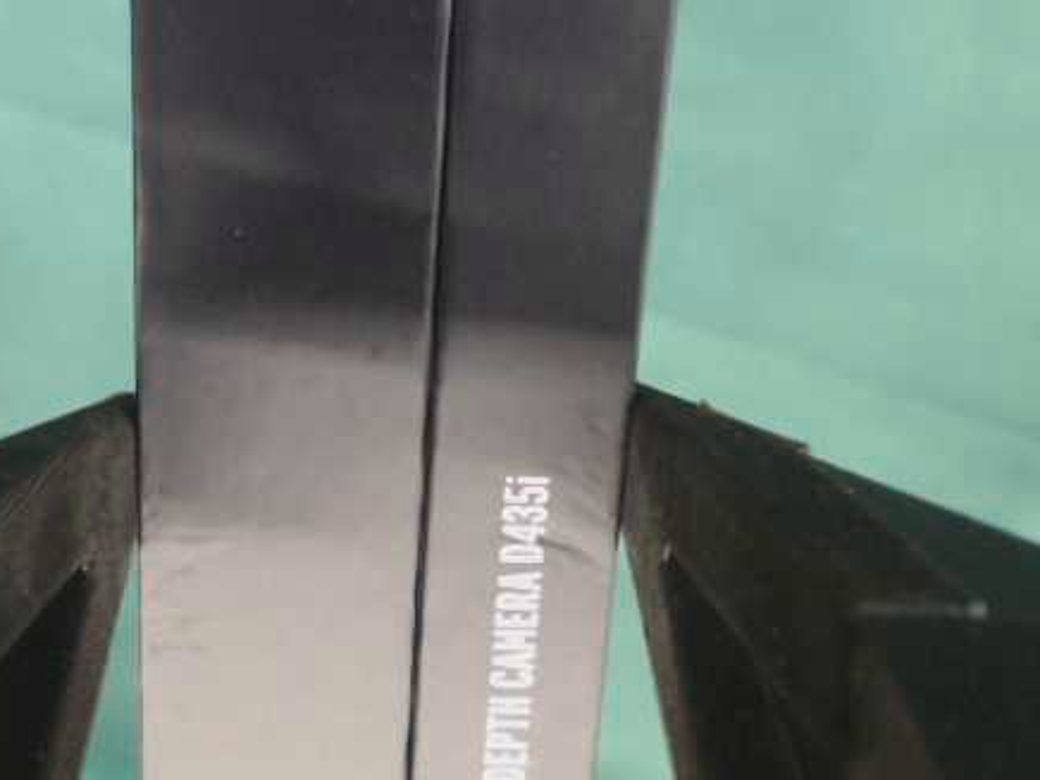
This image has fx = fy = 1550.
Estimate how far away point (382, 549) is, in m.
0.15
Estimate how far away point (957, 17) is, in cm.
47.6
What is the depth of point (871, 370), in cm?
50.5
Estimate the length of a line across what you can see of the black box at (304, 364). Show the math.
True span ≈ 2.7 cm
Endpoints: (141, 364), (425, 364)
Span in pixels = 425 - 141 = 284 px
